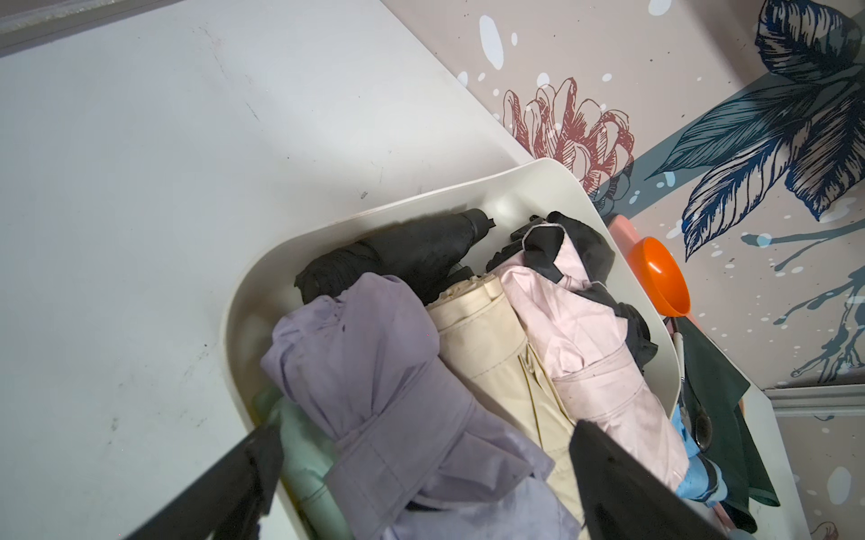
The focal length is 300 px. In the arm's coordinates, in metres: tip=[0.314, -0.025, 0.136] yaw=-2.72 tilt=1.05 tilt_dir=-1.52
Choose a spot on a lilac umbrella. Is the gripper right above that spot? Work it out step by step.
Lilac umbrella: pixel (374, 374)
Spot straight below the gripper: (382, 434)
Gap right in the picture ~ -0.006 m
Gap up in the picture ~ 0.020 m
Picture right, in the arm's axes = (cos(yaw), sin(yaw)) = (cos(-2.72), sin(-2.72)) = (-0.912, -0.409)
Picture up, in the arm's axes = (-sin(yaw), cos(yaw)) = (0.409, -0.912)
Move = gap right * picture right + gap up * picture up = -0.006 * (-0.912, -0.409) + 0.020 * (0.409, -0.912) = (0.014, -0.016) m
Goal = tip + move = (0.314, -0.025) + (0.014, -0.016) = (0.328, -0.041) m
Length of the move = sqrt(0.014**2 + (-0.016)**2) = 0.021 m
Lined up (within 0.02 m)? 0.021 >= 0.02, so no
